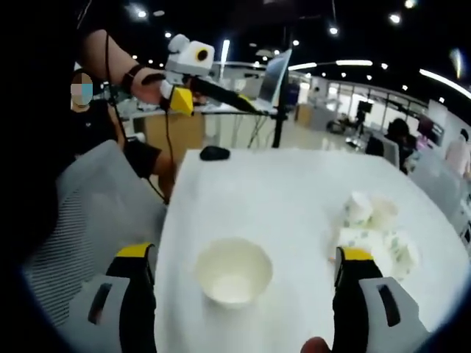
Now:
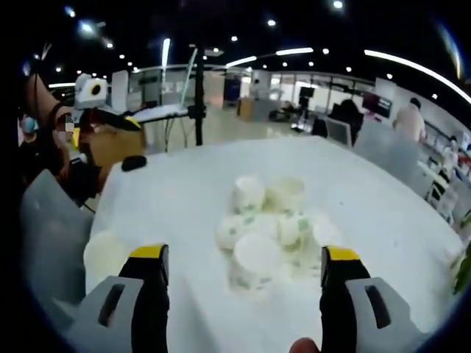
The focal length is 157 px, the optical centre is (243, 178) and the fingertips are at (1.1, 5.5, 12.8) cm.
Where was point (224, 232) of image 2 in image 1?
[345, 244]
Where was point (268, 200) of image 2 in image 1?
[370, 217]
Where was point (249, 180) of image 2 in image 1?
[361, 196]
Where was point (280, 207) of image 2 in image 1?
[380, 225]
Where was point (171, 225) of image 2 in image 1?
[269, 227]
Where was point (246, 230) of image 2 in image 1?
[364, 244]
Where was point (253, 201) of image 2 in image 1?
[364, 217]
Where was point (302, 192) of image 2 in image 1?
[396, 215]
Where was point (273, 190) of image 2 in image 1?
[377, 209]
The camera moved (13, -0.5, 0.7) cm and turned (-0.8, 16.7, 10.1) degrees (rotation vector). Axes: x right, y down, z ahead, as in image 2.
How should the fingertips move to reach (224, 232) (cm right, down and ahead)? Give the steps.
In image 1: (345, 244)
Lens distortion: too large to triangulate
Depth by eye ≈ 20.7 cm
Right of the camera ≈ -2.6 cm
Down from the camera ≈ 7.5 cm
From the fingertips = (right, down, depth) - fingertips = (-2.6, 7.5, 20.7) - (1.1, 5.5, 12.8) = (-3.7, 2.0, 7.9) cm
Between the fingers? no
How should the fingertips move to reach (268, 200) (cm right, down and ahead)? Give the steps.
In image 1: (370, 217)
Lens distortion: too large to triangulate
Depth by eye ≈ 25.2 cm
Right of the camera = (x - centre x) × depth / focal length = (268 - 243) × 25.2 / 157 = 4.0 cm
Down from the camera = (y - centre y) × depth / focal length = (200 - 178) × 25.2 / 157 = 3.5 cm
From the fingertips = (right, down, depth) - fingertips = (4.0, 3.5, 25.2) - (1.1, 5.5, 12.8) = (2.9, -2.0, 12.4) cm
Between the fingers? no
